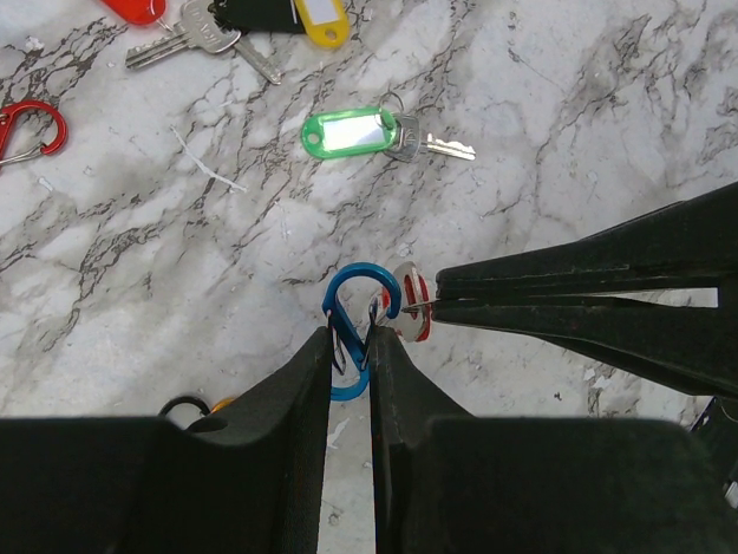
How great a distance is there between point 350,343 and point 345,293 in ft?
0.291

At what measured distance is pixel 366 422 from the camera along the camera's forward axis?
22.8 cm

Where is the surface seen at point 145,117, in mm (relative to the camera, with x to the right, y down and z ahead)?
(-99, -71, 206)

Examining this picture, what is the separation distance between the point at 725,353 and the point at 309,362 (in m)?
0.081

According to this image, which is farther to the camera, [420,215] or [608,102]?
[608,102]

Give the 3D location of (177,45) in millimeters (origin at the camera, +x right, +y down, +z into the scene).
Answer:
(-87, -105, 209)

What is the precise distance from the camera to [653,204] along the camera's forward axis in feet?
0.943

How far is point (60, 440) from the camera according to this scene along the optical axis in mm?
33

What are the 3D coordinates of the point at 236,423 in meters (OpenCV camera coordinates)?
(-0.021, 0.023, 0.073)

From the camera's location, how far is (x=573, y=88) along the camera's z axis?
274 millimetres

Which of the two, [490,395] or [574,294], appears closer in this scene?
[574,294]

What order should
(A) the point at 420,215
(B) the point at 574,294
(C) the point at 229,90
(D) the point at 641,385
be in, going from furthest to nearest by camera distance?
1. (D) the point at 641,385
2. (A) the point at 420,215
3. (C) the point at 229,90
4. (B) the point at 574,294

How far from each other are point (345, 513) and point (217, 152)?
182mm

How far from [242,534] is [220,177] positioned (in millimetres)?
186

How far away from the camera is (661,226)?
0.282 feet

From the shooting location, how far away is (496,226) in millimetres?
255

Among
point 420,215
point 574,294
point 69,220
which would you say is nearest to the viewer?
point 574,294

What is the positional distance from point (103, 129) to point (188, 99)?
38 millimetres

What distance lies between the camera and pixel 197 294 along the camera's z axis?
0.686ft

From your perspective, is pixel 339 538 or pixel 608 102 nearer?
pixel 339 538

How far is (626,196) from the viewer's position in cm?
28.2

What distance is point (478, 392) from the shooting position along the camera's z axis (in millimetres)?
247

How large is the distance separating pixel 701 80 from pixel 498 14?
15.6 cm
